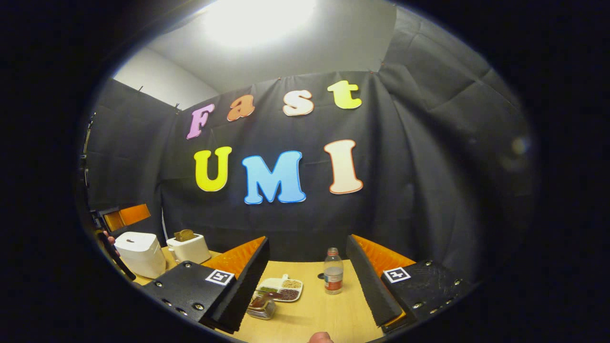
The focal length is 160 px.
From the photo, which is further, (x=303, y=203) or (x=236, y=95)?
(x=236, y=95)

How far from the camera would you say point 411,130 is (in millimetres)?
624

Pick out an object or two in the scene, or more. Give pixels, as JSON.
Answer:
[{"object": "counter", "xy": [314, 309]}, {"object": "chopstick holder", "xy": [260, 309]}]

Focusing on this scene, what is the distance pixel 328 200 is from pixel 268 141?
1.649ft

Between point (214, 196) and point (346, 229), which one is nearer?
point (346, 229)

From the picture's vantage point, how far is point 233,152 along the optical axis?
2.819 feet

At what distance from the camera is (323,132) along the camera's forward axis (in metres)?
0.83

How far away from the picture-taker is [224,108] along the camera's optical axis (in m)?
0.96

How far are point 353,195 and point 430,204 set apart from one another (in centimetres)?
38.5

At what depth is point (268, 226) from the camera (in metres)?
0.75

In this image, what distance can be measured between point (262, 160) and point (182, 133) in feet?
2.88

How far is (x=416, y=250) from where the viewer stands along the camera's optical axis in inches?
18.69

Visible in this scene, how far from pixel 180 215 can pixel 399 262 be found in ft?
4.15

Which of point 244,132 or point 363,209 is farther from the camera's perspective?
point 244,132

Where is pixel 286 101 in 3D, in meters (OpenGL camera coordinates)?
(-0.131, 0.557, -0.914)

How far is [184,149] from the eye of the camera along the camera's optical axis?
90.4cm

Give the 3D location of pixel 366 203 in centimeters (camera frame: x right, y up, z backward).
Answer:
(30.5, -16.2, -71.9)

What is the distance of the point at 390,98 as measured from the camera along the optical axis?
75.4 cm
